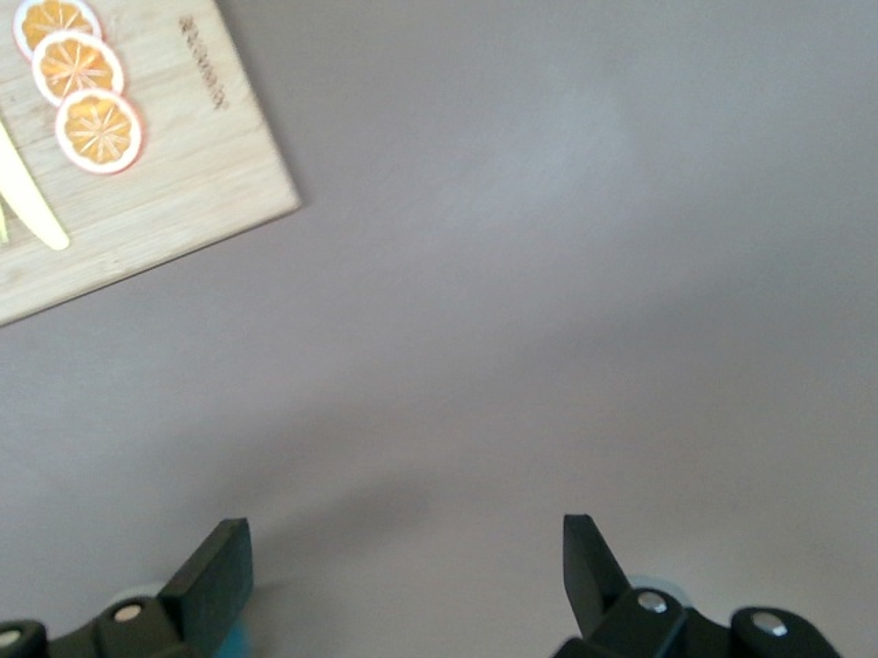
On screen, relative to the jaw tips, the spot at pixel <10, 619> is lower.
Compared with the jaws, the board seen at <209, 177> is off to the left.
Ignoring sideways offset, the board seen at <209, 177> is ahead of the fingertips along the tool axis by 25 centimeters.
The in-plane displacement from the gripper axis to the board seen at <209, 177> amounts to 16 centimeters to the left and 15 centimeters up.
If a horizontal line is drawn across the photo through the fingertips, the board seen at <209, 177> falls above it.
